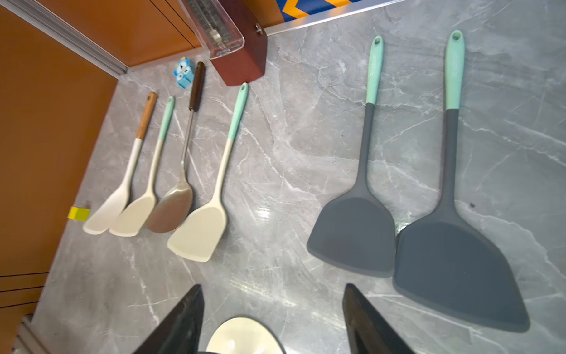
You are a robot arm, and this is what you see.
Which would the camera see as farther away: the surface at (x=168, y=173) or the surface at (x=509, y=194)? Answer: the surface at (x=168, y=173)
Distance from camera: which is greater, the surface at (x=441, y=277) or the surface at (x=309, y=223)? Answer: the surface at (x=309, y=223)
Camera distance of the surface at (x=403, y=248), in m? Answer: about 0.236 metres
